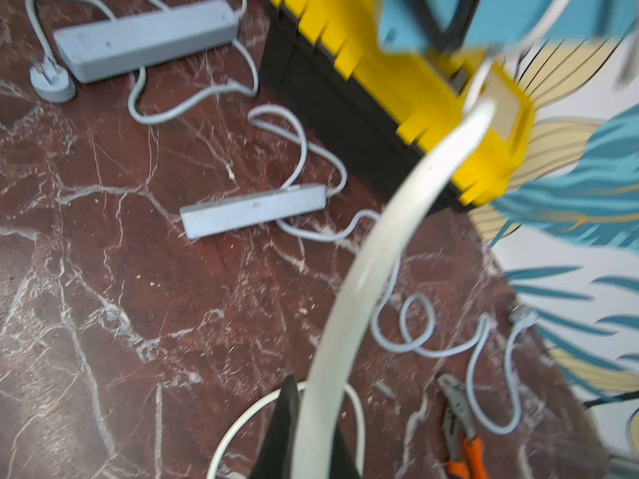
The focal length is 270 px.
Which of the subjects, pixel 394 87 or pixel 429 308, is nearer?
pixel 394 87

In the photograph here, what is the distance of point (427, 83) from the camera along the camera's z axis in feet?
0.954

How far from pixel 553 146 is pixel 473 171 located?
249 millimetres

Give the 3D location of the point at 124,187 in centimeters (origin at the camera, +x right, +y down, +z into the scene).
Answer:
(-22.3, -5.5, 29.1)

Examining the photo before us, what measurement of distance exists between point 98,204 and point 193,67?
0.746 ft

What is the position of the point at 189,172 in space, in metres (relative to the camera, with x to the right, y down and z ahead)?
(-0.166, -0.080, 0.329)

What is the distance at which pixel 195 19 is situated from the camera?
0.355 m

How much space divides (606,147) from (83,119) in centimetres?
69.6

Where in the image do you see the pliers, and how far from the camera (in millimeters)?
(464, 435), 396 millimeters

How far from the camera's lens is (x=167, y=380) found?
26.2cm

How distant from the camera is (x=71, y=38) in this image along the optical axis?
10.83 inches

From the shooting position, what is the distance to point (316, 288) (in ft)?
1.190

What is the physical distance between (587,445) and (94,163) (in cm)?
85.8

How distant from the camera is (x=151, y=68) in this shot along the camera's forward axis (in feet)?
1.130

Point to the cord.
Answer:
(380,248)

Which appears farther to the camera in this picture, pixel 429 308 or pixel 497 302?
pixel 497 302

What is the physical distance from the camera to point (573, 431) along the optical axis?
50.1cm

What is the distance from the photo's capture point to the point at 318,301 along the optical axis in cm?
35.9

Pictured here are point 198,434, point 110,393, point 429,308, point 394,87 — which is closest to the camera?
point 110,393
